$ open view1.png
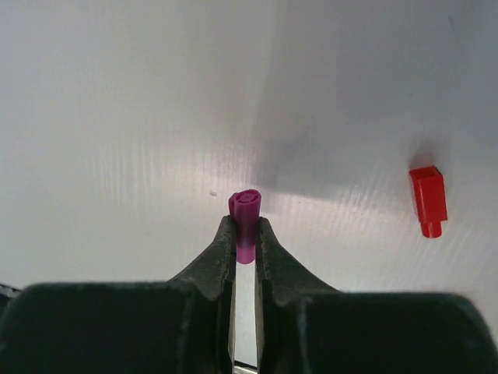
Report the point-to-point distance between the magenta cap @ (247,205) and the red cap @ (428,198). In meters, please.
0.083 m

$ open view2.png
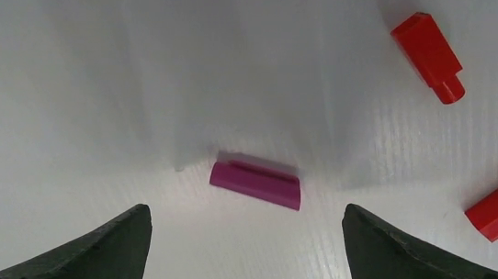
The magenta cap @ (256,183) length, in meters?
0.041 m

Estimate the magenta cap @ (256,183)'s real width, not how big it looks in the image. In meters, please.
0.015 m

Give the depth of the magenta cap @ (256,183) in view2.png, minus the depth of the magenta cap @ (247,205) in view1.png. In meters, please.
0.027 m

